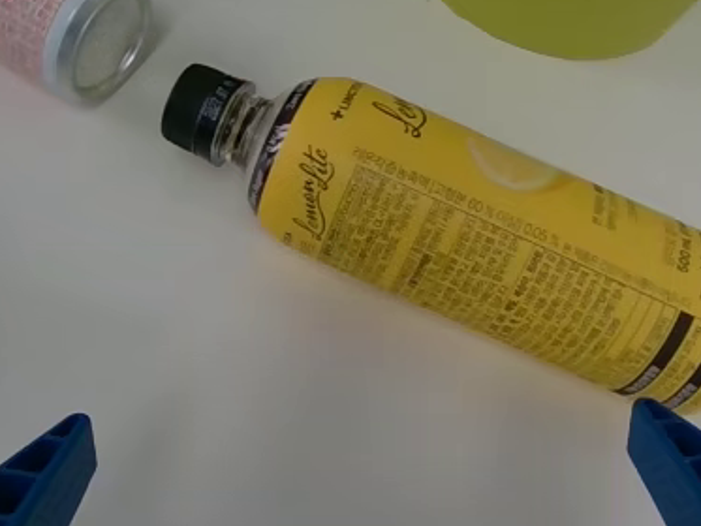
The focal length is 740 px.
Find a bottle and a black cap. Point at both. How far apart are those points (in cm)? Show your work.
Bottle: at (412, 201), depth ~ 22.7 cm
Black cap: at (196, 109), depth ~ 24.7 cm
Difference across the image ~ 7.7 cm
Depth difference = 24.7 - 22.7 = 2.0 cm
Distance = sqrt(difference across the image**2 + depth difference**2) = sqrt(7.7**2 + 2.0**2) = 8.0 cm
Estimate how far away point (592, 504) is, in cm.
25.4
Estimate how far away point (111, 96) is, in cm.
29.3
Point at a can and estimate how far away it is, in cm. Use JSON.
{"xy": [36, 0], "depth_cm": 24.8}
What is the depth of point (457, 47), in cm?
34.1
